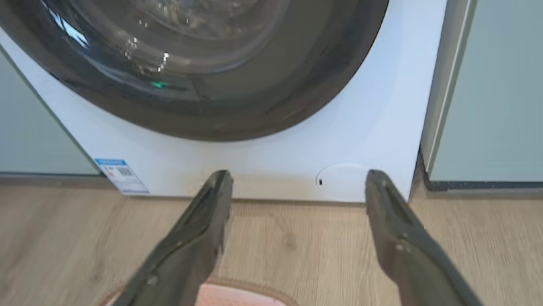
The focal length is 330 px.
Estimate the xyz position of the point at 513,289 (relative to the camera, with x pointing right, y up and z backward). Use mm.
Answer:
(388, -220, -517)

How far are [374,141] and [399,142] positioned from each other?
0.124 ft

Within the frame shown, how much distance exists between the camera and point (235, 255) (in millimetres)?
641

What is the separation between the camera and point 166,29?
435mm

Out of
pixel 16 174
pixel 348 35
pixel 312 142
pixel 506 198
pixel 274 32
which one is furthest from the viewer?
pixel 16 174

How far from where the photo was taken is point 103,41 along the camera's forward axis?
0.446m

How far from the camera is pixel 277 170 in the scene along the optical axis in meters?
0.596

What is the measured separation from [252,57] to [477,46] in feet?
0.919

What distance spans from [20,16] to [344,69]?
40.5 centimetres

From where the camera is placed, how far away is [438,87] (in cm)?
44.3

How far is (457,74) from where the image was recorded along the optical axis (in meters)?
0.410

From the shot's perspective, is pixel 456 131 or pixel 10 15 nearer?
pixel 10 15

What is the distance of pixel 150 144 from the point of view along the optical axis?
1.956ft

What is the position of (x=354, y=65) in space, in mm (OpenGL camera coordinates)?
(94, 99, -364)

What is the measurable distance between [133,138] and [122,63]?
0.537 ft

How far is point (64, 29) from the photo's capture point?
16.90 inches

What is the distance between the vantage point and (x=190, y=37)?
0.435 meters

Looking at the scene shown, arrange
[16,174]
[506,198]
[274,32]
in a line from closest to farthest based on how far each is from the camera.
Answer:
[274,32], [506,198], [16,174]

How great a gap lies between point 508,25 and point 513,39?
0.84 inches

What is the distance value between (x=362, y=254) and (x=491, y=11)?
43.4 cm

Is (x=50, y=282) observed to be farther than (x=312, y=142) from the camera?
Yes

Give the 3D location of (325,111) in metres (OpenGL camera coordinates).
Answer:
(0.077, 0.059, -0.471)
